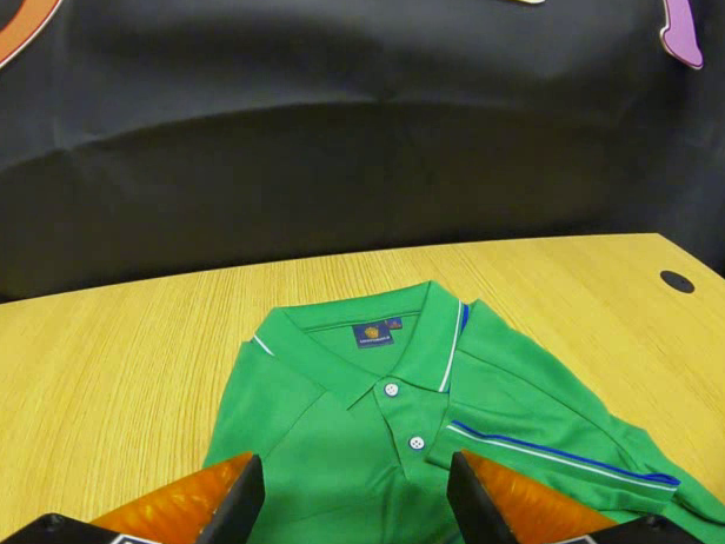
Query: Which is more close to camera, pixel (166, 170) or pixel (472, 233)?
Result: Pixel (166, 170).
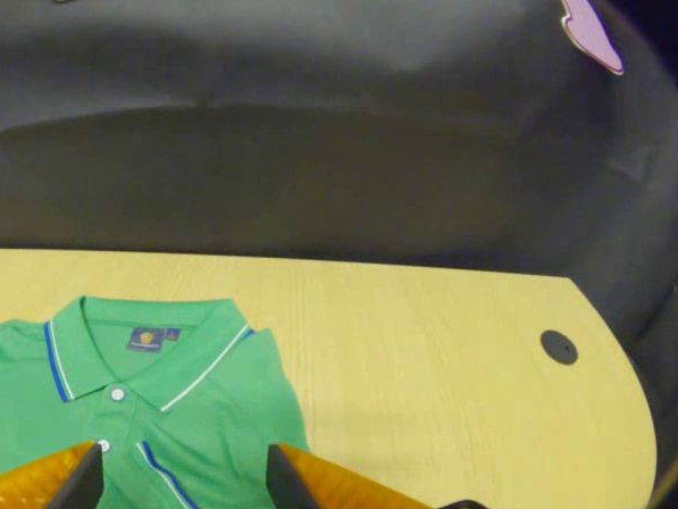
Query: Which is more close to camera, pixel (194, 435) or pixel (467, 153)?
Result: Pixel (194, 435).
